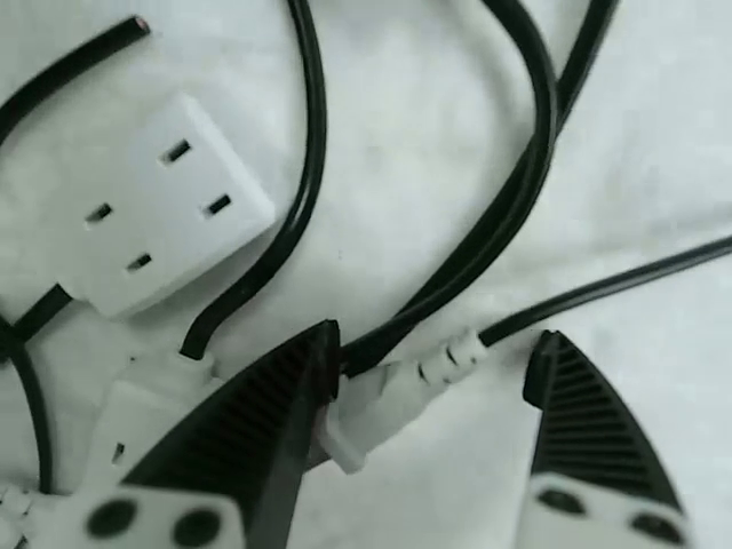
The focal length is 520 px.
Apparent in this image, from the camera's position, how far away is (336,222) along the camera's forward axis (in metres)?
0.120

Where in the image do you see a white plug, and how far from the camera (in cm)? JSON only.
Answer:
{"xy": [378, 403], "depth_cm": 12.5}

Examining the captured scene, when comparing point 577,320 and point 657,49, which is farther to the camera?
point 577,320

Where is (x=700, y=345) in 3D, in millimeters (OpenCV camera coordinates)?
(77, 18, 118)

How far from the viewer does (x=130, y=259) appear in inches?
4.28

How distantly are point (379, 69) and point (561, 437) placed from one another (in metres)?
0.078

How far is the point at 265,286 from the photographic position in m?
0.128

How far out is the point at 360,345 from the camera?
12.8cm

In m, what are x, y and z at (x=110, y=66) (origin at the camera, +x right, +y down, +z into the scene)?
(-0.055, -0.044, 0.115)

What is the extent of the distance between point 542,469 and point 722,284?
0.066 meters

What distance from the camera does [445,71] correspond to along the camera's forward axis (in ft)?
0.347

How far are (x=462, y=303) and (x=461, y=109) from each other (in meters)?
0.044

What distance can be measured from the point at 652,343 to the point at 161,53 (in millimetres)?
127

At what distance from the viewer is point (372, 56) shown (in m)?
0.107

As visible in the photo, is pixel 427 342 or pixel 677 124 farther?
pixel 427 342

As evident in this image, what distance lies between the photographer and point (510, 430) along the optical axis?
133mm

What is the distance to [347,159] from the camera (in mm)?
115
